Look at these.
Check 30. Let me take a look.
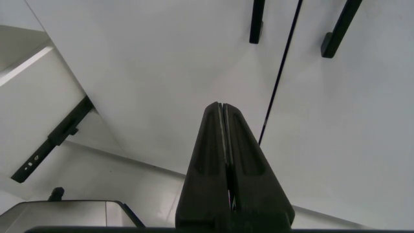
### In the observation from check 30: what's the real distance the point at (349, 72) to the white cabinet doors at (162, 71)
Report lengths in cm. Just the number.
25.5

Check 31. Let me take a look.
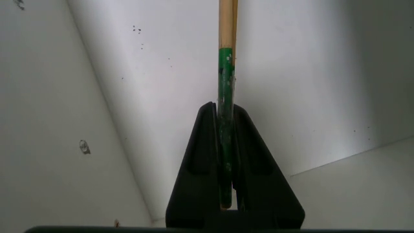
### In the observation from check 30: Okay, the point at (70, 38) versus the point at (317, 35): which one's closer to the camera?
point at (317, 35)

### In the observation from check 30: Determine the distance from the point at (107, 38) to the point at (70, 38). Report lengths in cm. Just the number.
7.7

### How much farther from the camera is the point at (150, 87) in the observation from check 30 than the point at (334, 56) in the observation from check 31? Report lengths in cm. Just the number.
17.5

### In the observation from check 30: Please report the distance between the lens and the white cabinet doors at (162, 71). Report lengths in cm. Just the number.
34.0

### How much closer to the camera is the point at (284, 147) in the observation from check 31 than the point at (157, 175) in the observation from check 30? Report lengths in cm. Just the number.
50.3

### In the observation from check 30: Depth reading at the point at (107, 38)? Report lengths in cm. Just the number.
32.3

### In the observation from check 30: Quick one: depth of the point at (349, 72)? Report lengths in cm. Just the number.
23.7

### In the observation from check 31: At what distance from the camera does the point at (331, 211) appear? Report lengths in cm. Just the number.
15.7

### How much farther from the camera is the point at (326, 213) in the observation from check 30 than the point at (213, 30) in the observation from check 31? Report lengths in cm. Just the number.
32.6

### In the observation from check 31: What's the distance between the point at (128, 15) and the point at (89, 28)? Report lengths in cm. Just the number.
3.7

